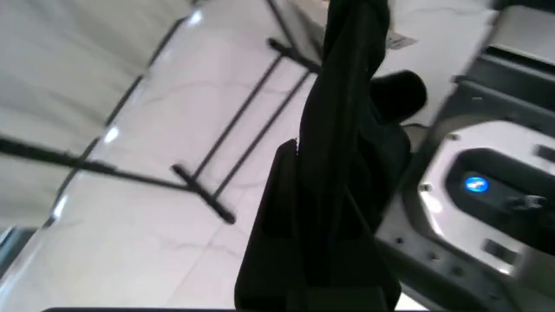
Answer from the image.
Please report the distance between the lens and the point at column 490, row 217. Roughly 26.7 centimeters from the viewpoint.
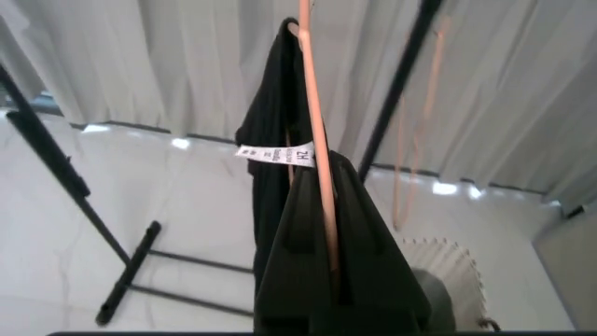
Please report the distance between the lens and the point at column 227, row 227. Roughly 130.1 centimeters from the viewpoint.
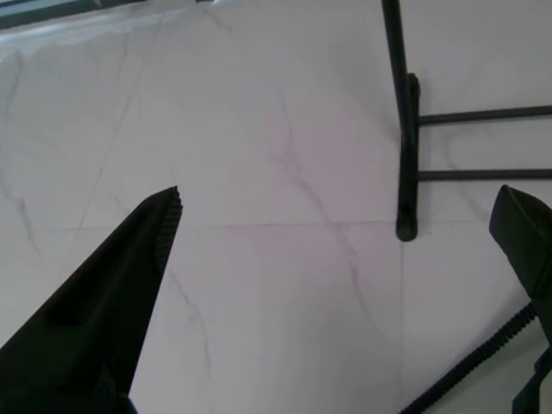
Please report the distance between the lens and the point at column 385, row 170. Roughly 85.6 centimeters from the viewpoint.
